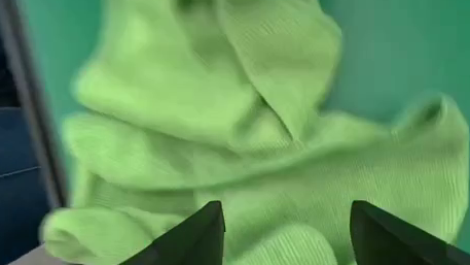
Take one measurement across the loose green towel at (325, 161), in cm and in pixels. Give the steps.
True size ≈ 21.6 cm
Endpoints: (77, 161), (468, 161)
Apparent size = 468 − 77 = 391 px
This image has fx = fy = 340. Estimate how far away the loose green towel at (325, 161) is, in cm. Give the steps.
Distance from the camera = focal length × true size / apparent size = 340 × 21.6 / 391 = 18.8 cm
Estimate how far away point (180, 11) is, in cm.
18.9
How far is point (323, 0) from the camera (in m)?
0.20
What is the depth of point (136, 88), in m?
0.19
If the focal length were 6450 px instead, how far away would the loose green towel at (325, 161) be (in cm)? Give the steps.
Distance from the camera = focal length × true size / apparent size = 6450 × 21.6 / 391 = 356.3 cm
